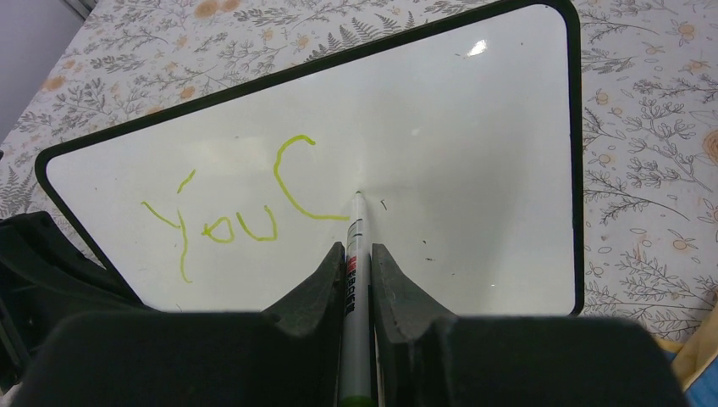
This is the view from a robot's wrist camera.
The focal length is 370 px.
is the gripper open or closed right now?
It's closed around the object it's holding.
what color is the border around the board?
The border is a very dark green, almost black.
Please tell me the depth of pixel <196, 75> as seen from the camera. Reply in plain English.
Pixel <196, 75> has a depth from the camera of 48.8 centimetres.
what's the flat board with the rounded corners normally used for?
writing and wiping off notes
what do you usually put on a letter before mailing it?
a postage stamp
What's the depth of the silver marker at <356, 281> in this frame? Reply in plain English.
Measured from the camera, the silver marker at <356, 281> is 12.0 centimetres away.
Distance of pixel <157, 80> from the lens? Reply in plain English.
The camera sees pixel <157, 80> at a depth of 50.2 centimetres.
